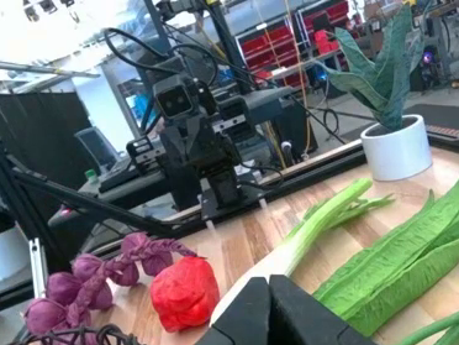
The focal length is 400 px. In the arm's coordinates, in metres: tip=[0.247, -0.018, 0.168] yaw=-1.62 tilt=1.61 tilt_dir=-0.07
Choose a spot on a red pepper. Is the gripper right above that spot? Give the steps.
Red pepper: at (184, 288)
Going straight down, the gripper lands: below the picture
Gap right in the picture: about -0.117 m
Gap up in the picture: about 0.306 m
Picture right, in the arm's axes = (cos(yaw), sin(yaw)) = (cos(-1.62), sin(-1.62)) = (-0.049, -0.999)
Picture up, in the arm's axes = (-sin(yaw), cos(yaw)) = (0.999, -0.049)
Move = gap right * picture right + gap up * picture up = -0.117 * (-0.049, -0.999) + 0.306 * (0.999, -0.049) = (0.311, 0.102) m
New position = tip + move = (0.247, -0.018) + (0.311, 0.102) = (0.558, 0.084) m
Distance to move = sqrt(0.311^2 + 0.102^2) = 0.327 m
Lined up (within 0.02 m)? 0.327 >= 0.02, so no
